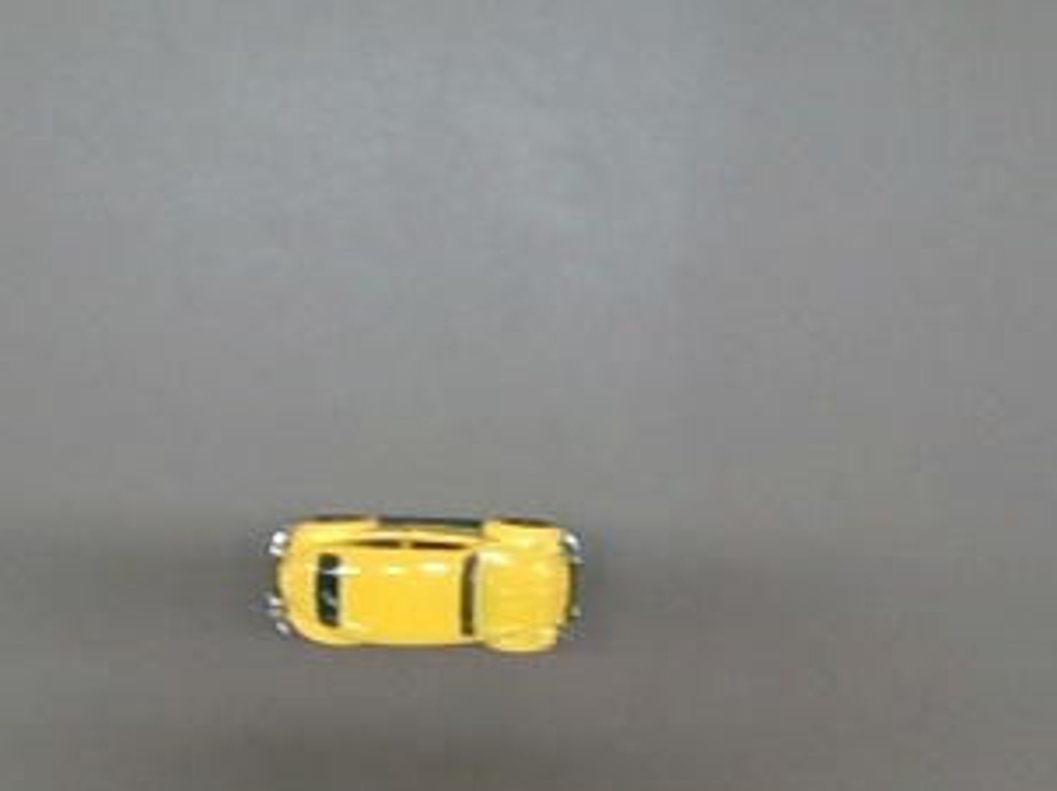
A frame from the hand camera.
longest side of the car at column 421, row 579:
10.2 cm
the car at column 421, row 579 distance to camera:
45.3 cm
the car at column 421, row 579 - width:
4.1 cm
